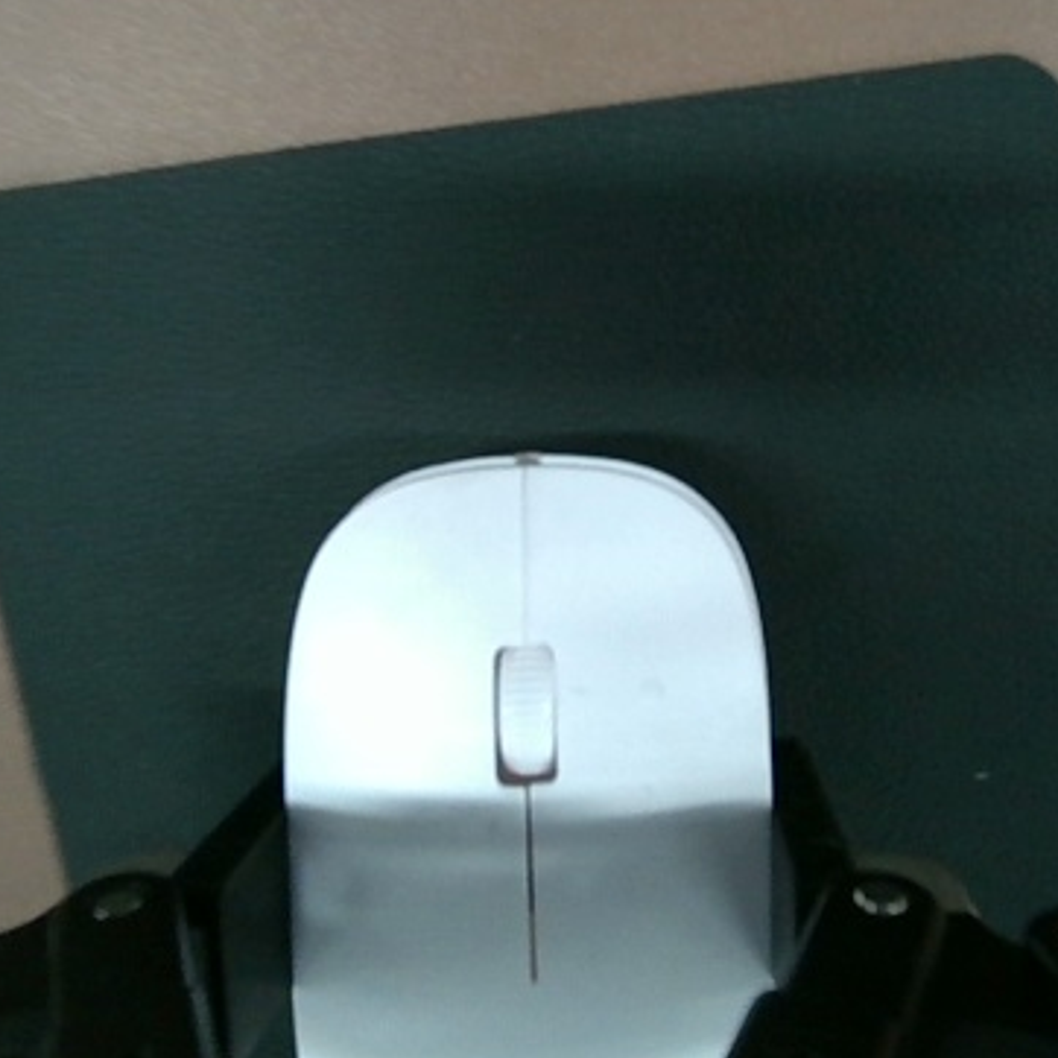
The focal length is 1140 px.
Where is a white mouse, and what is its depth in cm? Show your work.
Position in the image: (527, 723)
Endpoints: (284, 773), (770, 773)
Span in pixels = 770 - 284 = 486 px
Physical span: about 5.6 cm
Distance = focal length * physical span / span in pixels = 1140 * 5.6 / 486 = 13.1 cm
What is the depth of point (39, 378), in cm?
16.0
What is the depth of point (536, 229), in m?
0.159
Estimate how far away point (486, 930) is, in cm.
12.8
